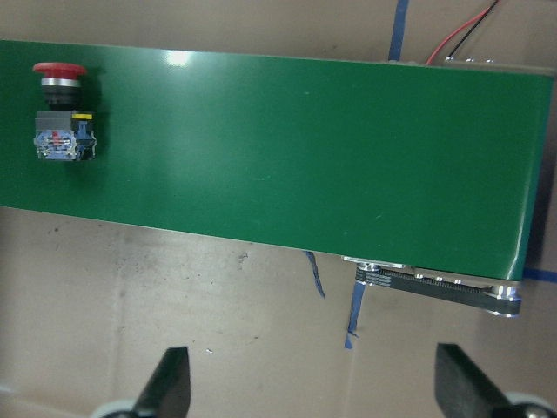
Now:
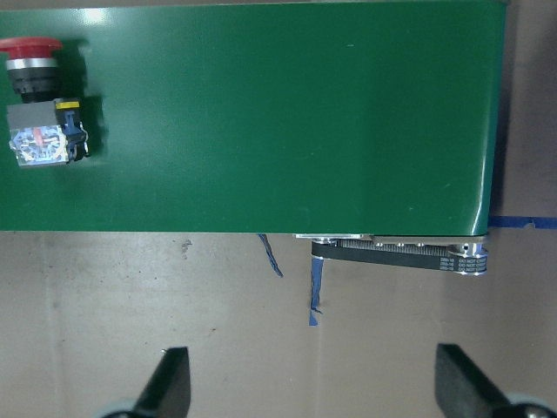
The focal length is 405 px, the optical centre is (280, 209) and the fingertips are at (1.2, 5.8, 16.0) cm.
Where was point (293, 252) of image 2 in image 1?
[338, 276]
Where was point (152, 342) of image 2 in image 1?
[199, 341]
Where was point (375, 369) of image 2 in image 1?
[402, 400]
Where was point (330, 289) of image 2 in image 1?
[368, 316]
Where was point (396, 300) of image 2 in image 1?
[430, 336]
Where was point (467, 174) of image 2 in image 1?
[508, 224]
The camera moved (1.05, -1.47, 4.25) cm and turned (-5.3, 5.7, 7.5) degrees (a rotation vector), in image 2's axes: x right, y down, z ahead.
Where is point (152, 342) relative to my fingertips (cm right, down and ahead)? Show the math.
In image 1: (199, 341)
Lens distortion: small
Without the rotation = (199, 341) rotated by (5.3, -5.7, -7.5) degrees = (175, 315)
Disparity in y = 315 - 342 = -27 px
Pixels from centre = 315 - 209 = 106 px
Depth = (focal length * move down - pixels from centre * move ahead) / disparity = (405 * (-1.47) - 106 * 4.25) / (-27) = (-595.35 - 450.5) / (-27) = -1045.85 / (-27) = 38.7 cm
Right of the camera = (x - centre x) * depth / focal length = (152 - 280) * 38.7 / 405 = -12.2 cm
Down from the camera = (y - centre y) * depth / focal length = (342 - 209) * 38.7 / 405 = 12.7 cm
From the fingertips = (right, down, depth) - fingertips = (-12.2, 12.7, 38.7) - (1.2, 5.8, 16.0) = (-13.4, 6.9, 22.7) cm
Between the fingers? no
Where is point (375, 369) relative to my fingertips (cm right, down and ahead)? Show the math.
In image 1: (402, 400)
Lens distortion: small
Without the rotation = (402, 400) rotated by (5.3, -5.7, -7.5) degrees = (376, 338)
Disparity in y = 338 - 369 = -31 px
Pixels from centre = 338 - 209 = 129 px
Depth = (focal length * move down - pixels from centre * move ahead) / disparity = (405 * (-1.47) - 129 * 4.25) / (-31) = (-595.35 - 548.25) / (-31) = -1143.6 / (-31) = 36.9 cm
Right of the camera = (x - centre x) * depth / focal length = (375 - 280) * 36.9 / 405 = 8.7 cm
Down from the camera = (y - centre y) * depth / focal length = (369 - 209) * 36.9 / 405 = 14.6 cm
From the fingertips = (right, down, depth) - fingertips = (8.7, 14.6, 36.9) - (1.2, 5.8, 16.0) = (7.5, 8.8, 20.9) cm
Between the fingers? no
